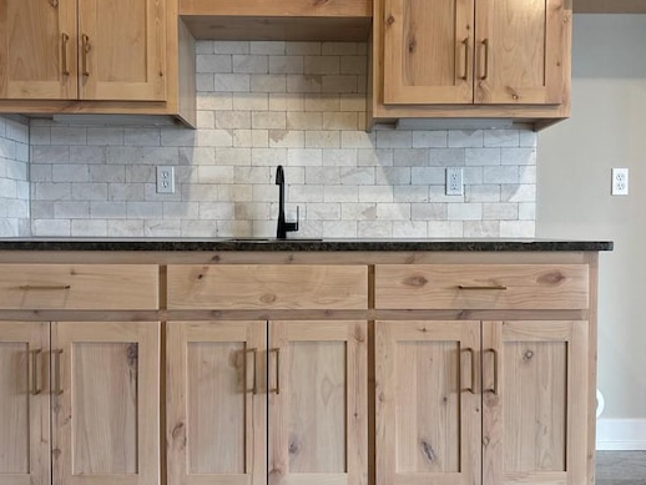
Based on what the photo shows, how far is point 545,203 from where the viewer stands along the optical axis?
245cm

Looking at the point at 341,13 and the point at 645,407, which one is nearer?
the point at 341,13

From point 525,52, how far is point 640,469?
167 cm

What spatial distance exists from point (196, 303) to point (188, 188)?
30.1 inches

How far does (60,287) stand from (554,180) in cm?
196

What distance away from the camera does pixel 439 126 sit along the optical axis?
7.65ft

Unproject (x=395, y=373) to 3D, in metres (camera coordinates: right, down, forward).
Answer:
(0.23, 0.41, 1.81)

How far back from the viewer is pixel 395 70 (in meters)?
2.02

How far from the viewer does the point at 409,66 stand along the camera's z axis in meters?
2.03

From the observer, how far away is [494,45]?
6.66 feet

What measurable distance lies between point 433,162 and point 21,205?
171cm

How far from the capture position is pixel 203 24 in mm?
2178

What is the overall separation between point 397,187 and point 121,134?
117cm

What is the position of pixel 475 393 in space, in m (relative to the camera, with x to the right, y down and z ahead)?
(0.48, 0.48, 1.80)

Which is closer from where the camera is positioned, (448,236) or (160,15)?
(160,15)

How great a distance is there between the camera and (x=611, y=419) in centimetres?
248

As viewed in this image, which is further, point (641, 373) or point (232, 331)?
point (641, 373)

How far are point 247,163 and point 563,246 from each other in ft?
4.19

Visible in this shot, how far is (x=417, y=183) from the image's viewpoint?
7.92 ft

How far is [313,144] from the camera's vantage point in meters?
2.40

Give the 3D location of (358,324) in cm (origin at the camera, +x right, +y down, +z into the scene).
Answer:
(11, 26, 180)
